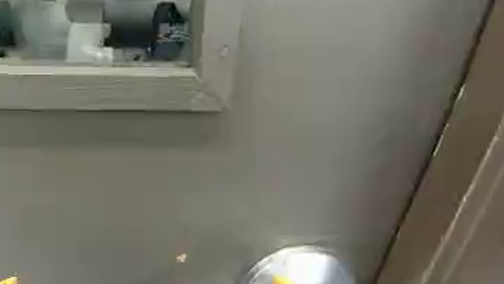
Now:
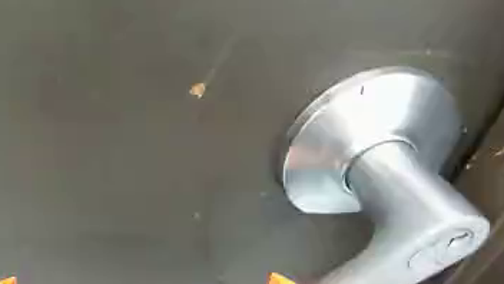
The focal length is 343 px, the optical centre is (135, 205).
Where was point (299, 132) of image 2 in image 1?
[251, 280]
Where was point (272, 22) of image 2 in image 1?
[231, 220]
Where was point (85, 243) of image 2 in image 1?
out of view
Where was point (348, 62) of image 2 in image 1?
[279, 242]
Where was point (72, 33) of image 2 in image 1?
[111, 218]
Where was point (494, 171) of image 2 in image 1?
out of view
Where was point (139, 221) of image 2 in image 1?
out of view
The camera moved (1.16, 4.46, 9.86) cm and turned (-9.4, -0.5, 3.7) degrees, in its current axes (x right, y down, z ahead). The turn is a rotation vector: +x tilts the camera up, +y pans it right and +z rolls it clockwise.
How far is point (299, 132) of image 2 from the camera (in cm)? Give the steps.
Match in image 1: (251, 280)
Lens distortion: small
Without the rotation = (251, 280) rotated by (9.4, 0.5, -3.7) degrees = (255, 215)
Shift in y = 215 - 132 = 83 px
Pixels from centre = 215 - 205 = 10 px
Depth = (focal length · move down - pixels from centre · move ahead) / shift = (343 · 4.46 - 10 · 9.86) / 83 = (1529.78 - 98.6) / 83 = 1431.18 / 83 = 17.2 cm
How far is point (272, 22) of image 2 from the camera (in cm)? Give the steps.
Match in image 1: (231, 220)
Lens distortion: small
Without the rotation = (231, 220) rotated by (9.4, 0.5, -3.7) degrees = (234, 157)
Shift in y = 157 - 22 = 135 px
Pixels from centre = 157 - 205 = -48 px
Depth = (focal length · move down - pixels from centre · move ahead) / shift = (343 · 4.46 - (-48) · 9.86) / 135 = (1529.78 - (-473.28)) / 135 = 2003.06 / 135 = 14.8 cm
